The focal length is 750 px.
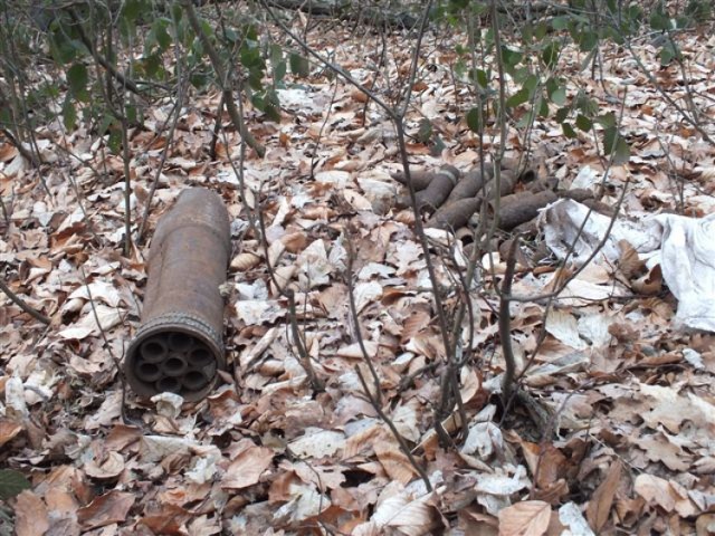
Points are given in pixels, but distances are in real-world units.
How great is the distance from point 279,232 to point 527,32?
1949 mm

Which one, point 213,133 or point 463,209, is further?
point 213,133

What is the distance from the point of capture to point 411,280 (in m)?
3.50

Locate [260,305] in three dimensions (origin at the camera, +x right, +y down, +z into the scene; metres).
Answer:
(-0.44, 0.17, 3.41)

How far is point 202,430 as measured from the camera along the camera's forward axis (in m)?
2.84

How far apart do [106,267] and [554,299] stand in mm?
2256

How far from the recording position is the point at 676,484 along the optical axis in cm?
221

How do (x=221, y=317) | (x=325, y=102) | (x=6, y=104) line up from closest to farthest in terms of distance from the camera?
(x=221, y=317) → (x=6, y=104) → (x=325, y=102)

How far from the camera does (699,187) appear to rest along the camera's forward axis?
4.06 metres

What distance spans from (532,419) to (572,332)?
1.98 ft

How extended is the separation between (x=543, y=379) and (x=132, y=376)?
1569 millimetres

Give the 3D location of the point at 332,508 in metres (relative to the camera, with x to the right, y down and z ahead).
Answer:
(-0.08, 0.74, 2.32)

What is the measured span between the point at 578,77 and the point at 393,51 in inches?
61.0

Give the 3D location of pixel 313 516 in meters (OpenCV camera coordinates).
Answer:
(-0.14, 0.77, 2.34)

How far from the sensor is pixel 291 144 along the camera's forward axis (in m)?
5.18

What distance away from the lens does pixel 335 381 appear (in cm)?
295

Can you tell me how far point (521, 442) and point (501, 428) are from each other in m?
0.11

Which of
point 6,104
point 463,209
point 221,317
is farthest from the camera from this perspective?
point 6,104

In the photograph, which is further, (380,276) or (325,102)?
(325,102)

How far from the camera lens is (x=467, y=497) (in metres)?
2.28

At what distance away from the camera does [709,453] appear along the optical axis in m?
2.34

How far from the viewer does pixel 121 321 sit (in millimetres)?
3438

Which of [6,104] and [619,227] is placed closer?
[619,227]
